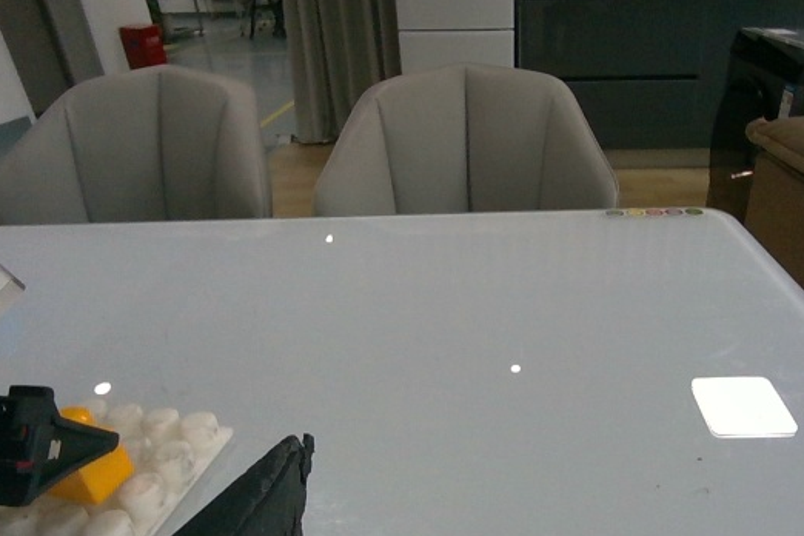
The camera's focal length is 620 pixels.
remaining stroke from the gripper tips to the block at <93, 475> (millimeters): 197
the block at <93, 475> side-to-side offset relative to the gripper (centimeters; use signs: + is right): -25.2
